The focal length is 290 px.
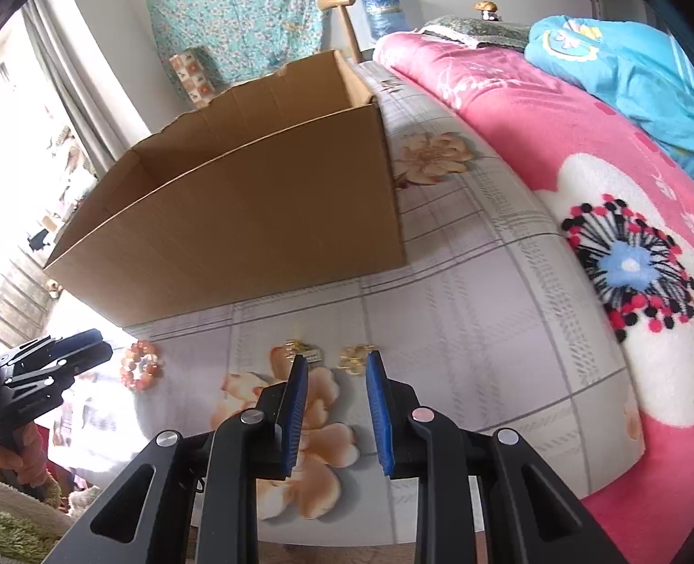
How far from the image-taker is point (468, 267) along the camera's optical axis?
0.586 feet

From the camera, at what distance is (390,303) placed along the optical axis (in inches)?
7.51

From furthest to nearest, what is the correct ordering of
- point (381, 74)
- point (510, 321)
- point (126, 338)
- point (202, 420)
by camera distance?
1. point (381, 74)
2. point (126, 338)
3. point (202, 420)
4. point (510, 321)

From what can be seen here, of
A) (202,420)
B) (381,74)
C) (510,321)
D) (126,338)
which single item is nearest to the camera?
(510,321)

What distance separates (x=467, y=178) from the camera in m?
0.219

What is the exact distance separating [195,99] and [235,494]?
2225 mm

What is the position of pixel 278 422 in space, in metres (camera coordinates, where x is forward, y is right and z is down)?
(0.079, -0.021, 0.043)

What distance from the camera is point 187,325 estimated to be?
0.749 feet

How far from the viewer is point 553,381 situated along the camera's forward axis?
0.380ft

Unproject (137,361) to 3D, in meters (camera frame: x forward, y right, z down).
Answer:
(0.218, -0.206, 0.076)

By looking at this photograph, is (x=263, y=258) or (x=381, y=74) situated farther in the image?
(x=381, y=74)

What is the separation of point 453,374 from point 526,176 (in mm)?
197

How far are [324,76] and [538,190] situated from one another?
25.7cm

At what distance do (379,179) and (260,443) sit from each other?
0.417 ft

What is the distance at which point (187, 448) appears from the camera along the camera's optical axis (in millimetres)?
65

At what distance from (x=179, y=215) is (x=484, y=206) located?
209 mm

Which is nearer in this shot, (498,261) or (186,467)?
(186,467)

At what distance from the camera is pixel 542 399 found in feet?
0.375

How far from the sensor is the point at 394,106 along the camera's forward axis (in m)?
0.347

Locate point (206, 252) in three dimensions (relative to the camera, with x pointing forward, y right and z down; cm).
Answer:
(16.8, -9.1, -2.0)

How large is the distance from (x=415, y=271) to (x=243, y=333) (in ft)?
0.450

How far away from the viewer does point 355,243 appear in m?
0.177

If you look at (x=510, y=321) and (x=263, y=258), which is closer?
(x=510, y=321)
